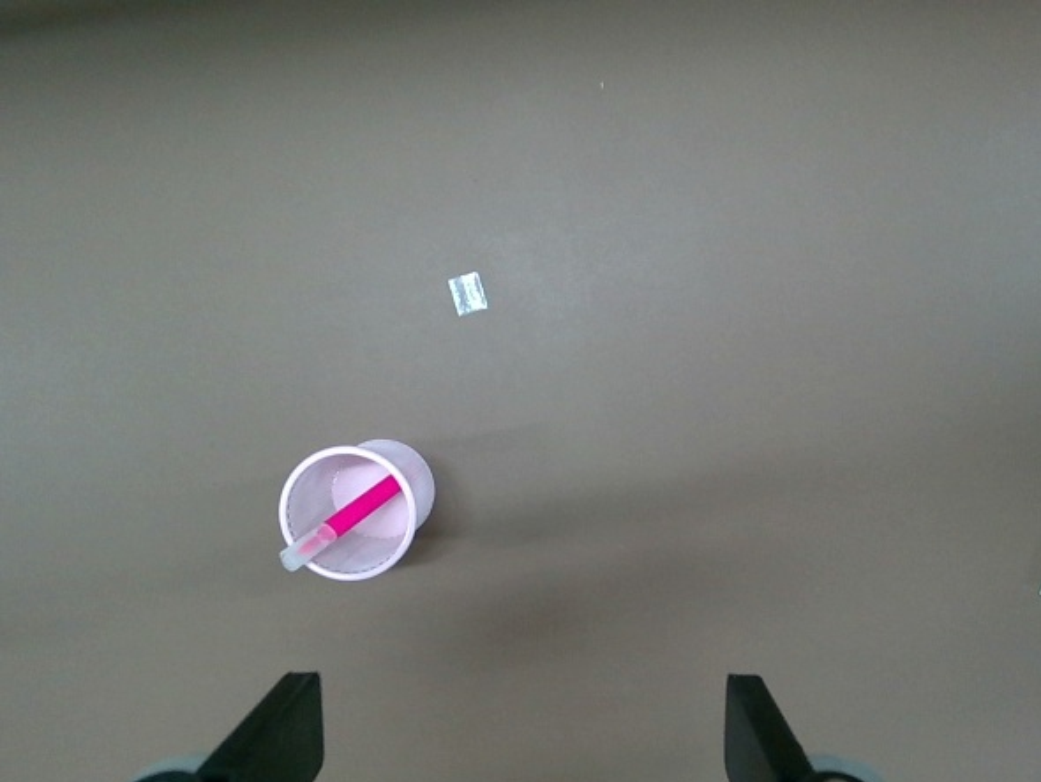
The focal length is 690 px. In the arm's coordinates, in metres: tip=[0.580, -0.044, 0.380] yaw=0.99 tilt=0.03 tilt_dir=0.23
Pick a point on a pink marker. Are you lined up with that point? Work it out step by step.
Pink marker: pixel (304, 548)
Going straight down, the gripper lands at: (546, 457)
Gap right in the image ≈ -0.159 m
Gap up in the image ≈ -0.042 m
Image right, in the arm's axes = (cos(yaw), sin(yaw)) = (cos(0.99), sin(0.99)) = (0.549, 0.836)
Image up, in the arm's axes = (-sin(yaw), cos(yaw)) = (-0.836, 0.549)
Move = gap right × image right + gap up × image up = -0.159 × (0.549, 0.836) + (-0.042) × (-0.836, 0.549) = (-0.052, -0.156) m
Target = tip + move = (0.580, -0.044) + (-0.052, -0.156) = (0.528, -0.200) m
Length of the move = √((-0.052)² + (-0.156)²) = 0.164 m
Lined up (within 0.02 m)? 0.164 ≥ 0.02, so no
